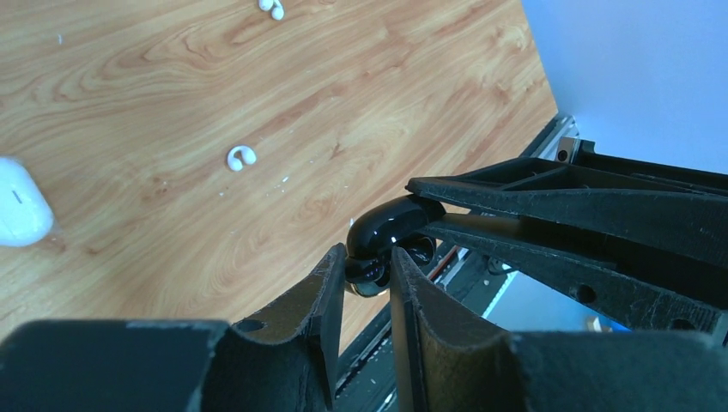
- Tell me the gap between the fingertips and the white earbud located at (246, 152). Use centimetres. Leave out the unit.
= 26.8
